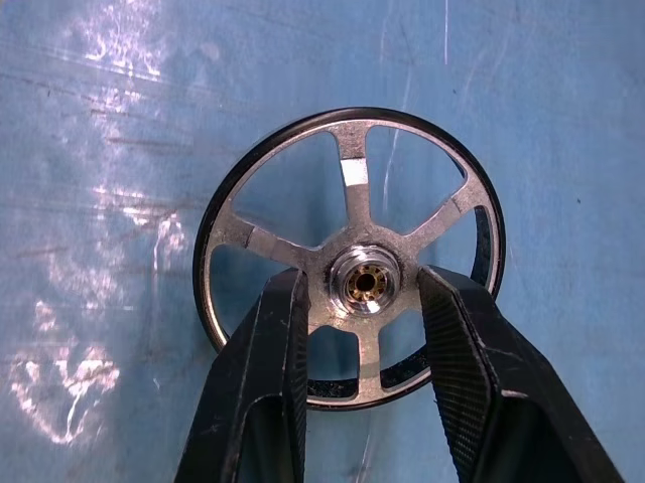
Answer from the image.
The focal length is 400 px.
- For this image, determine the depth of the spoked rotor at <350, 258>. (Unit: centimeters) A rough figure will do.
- 10 cm
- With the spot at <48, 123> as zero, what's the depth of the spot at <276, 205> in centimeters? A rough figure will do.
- 3 cm
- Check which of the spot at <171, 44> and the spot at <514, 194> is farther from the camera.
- The spot at <514, 194>
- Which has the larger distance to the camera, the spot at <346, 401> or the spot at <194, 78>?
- The spot at <194, 78>
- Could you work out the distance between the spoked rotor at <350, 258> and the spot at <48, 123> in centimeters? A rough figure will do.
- 9 cm
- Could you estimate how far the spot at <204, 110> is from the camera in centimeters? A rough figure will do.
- 13 cm
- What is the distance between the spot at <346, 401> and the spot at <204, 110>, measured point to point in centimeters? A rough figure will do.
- 10 cm
